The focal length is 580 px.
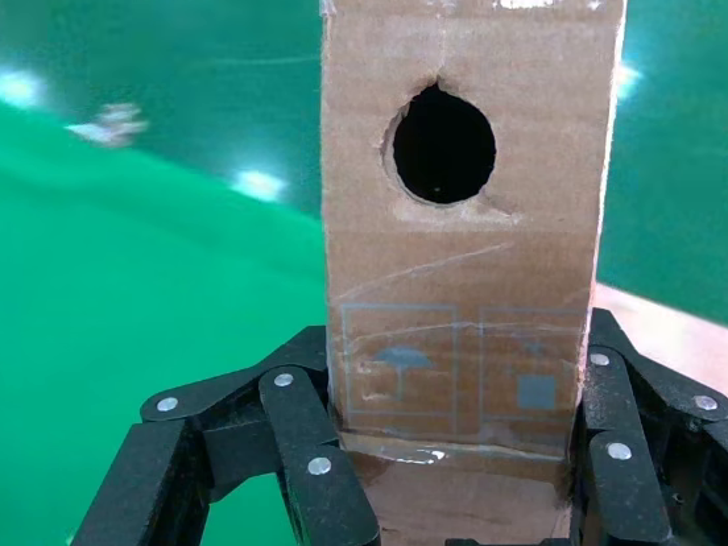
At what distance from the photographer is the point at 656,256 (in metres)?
0.52

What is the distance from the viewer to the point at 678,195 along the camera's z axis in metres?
0.53

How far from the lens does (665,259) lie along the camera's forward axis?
522mm

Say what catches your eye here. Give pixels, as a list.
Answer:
- box (464, 222)

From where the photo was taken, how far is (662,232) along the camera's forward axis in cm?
52.7
